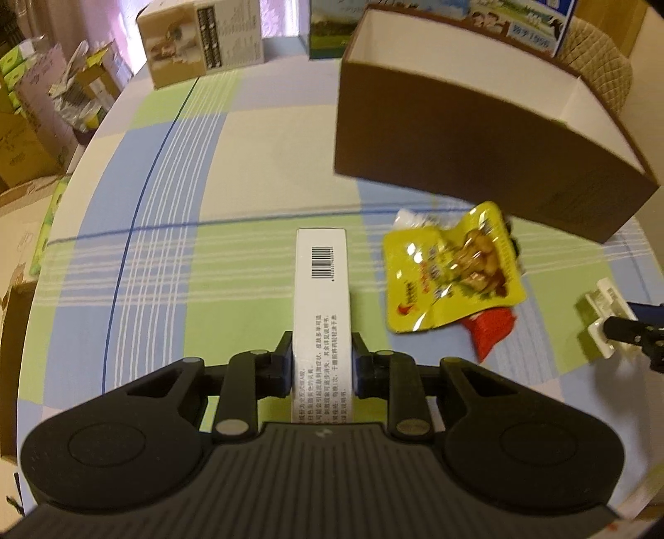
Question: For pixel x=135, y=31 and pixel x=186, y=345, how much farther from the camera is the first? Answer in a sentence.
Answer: Pixel x=135, y=31 is more remote from the camera than pixel x=186, y=345 by 0.698m.

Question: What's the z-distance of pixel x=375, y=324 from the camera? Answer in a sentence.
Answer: Pixel x=375, y=324 has a depth from the camera of 0.217m.

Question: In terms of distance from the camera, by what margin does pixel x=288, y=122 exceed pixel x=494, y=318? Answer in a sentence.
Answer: The depth of pixel x=288, y=122 exceeds that of pixel x=494, y=318 by 0.132m.

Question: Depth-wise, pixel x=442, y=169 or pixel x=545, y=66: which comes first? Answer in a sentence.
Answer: Measured from the camera, the closer of pixel x=442, y=169 and pixel x=545, y=66 is pixel x=442, y=169.

